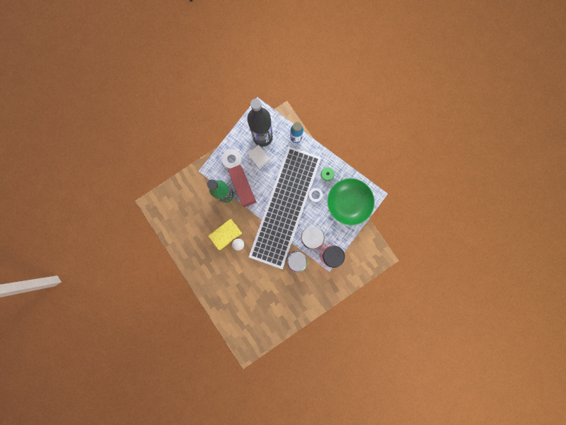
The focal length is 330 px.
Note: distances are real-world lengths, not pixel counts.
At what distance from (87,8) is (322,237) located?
207.8cm

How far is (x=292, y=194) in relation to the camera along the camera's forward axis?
3.923 feet

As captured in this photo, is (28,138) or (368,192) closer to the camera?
(368,192)

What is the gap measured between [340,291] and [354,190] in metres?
0.370

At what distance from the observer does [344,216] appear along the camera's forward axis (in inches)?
47.05

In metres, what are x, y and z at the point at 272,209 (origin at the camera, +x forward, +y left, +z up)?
(1.192, 0.040, 0.012)

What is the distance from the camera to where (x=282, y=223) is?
1187 millimetres

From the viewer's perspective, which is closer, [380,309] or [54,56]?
[380,309]

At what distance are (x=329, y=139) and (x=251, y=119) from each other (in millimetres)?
999

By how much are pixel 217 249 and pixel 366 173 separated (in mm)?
1084

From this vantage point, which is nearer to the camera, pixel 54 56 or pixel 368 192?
pixel 368 192

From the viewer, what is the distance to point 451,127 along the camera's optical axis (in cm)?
193.3

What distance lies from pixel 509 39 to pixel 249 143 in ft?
6.051

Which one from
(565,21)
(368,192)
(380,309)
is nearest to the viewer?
(368,192)

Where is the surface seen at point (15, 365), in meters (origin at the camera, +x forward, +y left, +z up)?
(1.834, 1.502, -0.859)

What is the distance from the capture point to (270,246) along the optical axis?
1.180 metres

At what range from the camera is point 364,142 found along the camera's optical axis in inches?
75.93

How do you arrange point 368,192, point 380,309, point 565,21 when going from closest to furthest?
point 368,192
point 380,309
point 565,21

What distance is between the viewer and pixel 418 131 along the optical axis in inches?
76.07

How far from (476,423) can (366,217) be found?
4.954 ft

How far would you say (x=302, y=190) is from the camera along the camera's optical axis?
3.935ft

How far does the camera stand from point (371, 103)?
194.8cm

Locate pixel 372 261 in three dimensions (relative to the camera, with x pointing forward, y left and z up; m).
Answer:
(1.191, -0.326, -0.176)
